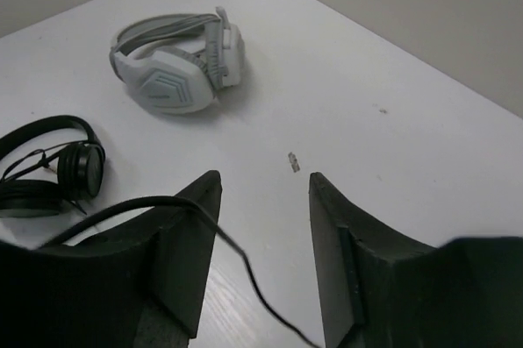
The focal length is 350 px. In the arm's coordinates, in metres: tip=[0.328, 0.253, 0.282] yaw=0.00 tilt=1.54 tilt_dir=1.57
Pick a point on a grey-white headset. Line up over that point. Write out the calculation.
Grey-white headset: pixel (177, 67)
Spot straight below the gripper: (270, 310)
Error right in the image ~ -0.124 m
Error up in the image ~ 0.266 m
Image right, in the arm's axes = (cos(yaw), sin(yaw)) = (cos(0.00), sin(0.00)) = (1.000, 0.000)
Image up, in the arm's axes = (-sin(yaw), cos(yaw)) = (0.000, 1.000)
Move = error right * image right + error up * image up = -0.124 * (1.000, 0.000) + 0.266 * (0.000, 1.000) = (-0.124, 0.266) m
Target = tip + move = (0.328, 0.253) + (-0.124, 0.266) = (0.204, 0.519) m
Length of the move = sqrt((-0.124)**2 + 0.266**2) = 0.293 m
Lined up before moving (within 0.02 m)? 0.293 >= 0.02, so no
